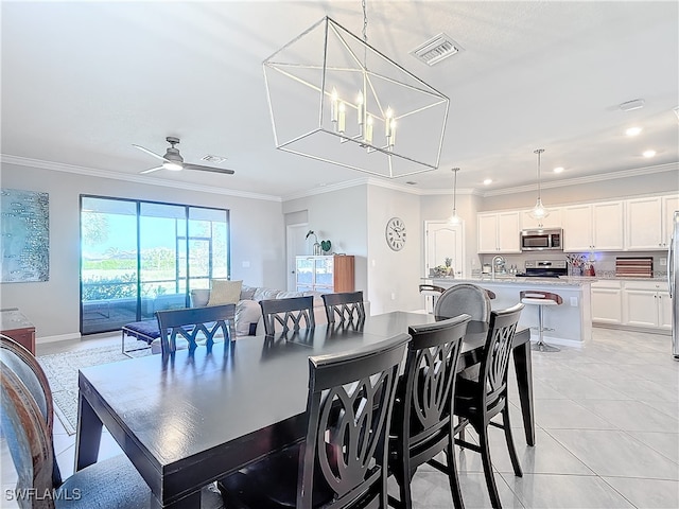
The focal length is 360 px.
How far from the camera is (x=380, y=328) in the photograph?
263cm

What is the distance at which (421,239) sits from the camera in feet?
25.7

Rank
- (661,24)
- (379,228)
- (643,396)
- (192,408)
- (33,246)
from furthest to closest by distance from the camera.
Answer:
(379,228) > (33,246) > (643,396) > (661,24) > (192,408)

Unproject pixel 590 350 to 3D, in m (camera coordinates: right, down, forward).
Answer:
(3.30, 1.26, 4.74)

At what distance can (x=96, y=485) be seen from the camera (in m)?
1.22

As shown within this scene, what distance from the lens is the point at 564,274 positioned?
6.76m

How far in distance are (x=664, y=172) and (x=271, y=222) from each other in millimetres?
7336

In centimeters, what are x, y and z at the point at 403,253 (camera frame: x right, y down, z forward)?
(134, -1, 752)

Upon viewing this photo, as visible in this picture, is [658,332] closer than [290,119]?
No

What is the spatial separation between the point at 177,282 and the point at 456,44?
620cm

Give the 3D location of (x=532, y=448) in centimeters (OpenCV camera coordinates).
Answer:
(128, 128, 239)

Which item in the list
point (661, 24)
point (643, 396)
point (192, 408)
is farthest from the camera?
point (643, 396)

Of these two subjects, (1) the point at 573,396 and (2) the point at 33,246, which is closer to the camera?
(1) the point at 573,396

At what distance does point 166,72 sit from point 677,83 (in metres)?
4.19

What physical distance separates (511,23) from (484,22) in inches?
7.0

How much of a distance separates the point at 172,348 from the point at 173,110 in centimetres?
260

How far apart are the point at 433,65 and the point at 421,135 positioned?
5.40ft

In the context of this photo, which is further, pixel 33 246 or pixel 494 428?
pixel 33 246

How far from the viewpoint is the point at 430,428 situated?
5.34 feet

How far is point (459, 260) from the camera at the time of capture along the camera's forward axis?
755cm

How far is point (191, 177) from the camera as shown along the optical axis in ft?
21.4

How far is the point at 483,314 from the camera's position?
9.14 ft

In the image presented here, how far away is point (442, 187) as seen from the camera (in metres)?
7.54
